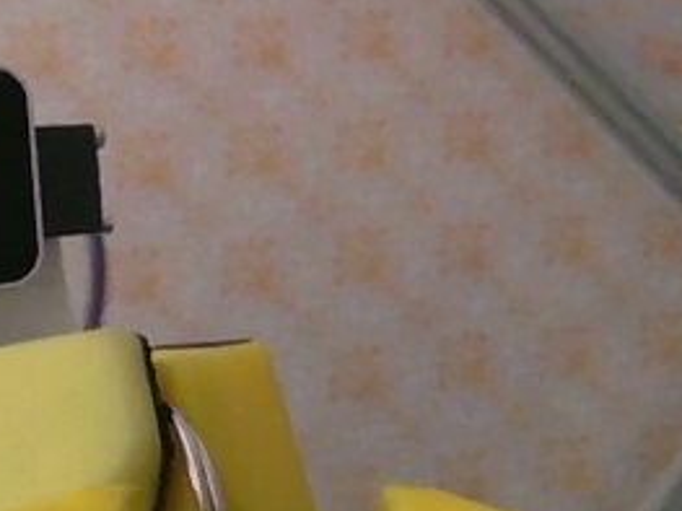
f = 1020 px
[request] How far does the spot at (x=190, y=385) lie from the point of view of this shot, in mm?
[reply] ~110 mm.
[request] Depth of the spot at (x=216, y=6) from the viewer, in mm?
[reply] ~823 mm.
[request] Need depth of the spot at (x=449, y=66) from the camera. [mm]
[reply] ~878 mm.
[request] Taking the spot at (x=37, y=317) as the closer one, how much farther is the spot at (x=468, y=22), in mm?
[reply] ~698 mm.
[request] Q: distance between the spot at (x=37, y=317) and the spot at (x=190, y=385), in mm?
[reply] ~87 mm.
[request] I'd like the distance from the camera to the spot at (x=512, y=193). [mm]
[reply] ~889 mm.
